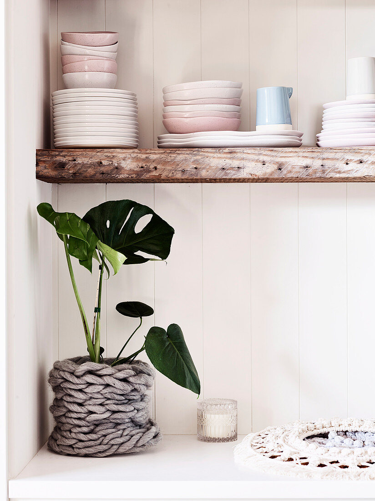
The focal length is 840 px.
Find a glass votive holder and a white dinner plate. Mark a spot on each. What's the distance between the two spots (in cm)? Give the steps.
Glass votive holder: pixel (217, 420), depth ≈ 187.6 cm
White dinner plate: pixel (231, 133), depth ≈ 182.8 cm
Gap across the image ≈ 63.4 cm
Depth gap = 187.6 - 182.8 = 4.8 cm
Distance = √(gap across the image² + depth gap²) = √(63.4² + 4.8²) = 63.6 cm
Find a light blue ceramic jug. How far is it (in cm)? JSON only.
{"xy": [273, 105], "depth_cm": 183.5}
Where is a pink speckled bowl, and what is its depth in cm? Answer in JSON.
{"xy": [200, 125], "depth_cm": 184.4}
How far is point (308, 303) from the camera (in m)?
1.979
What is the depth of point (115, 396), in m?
1.735
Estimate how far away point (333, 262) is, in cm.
197.9
